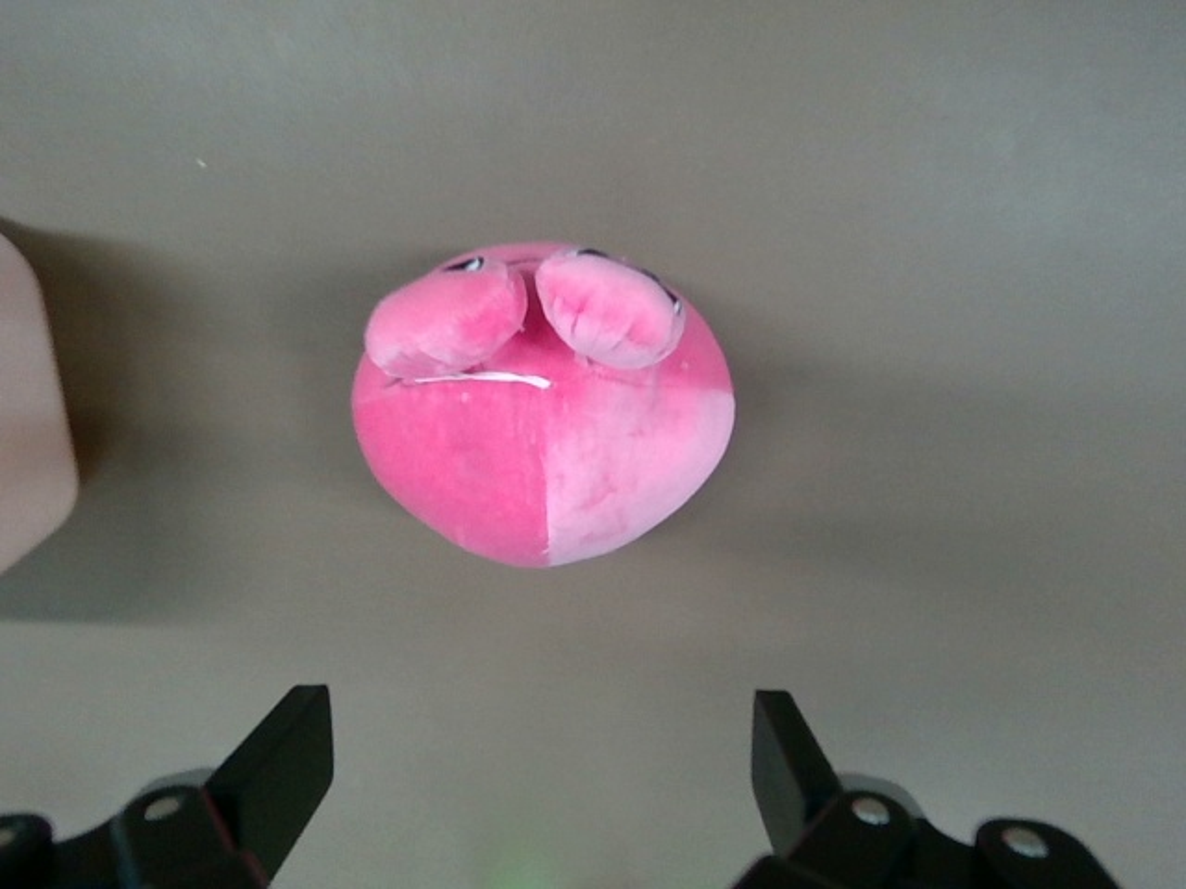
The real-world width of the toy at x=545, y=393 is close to 17.3 cm.
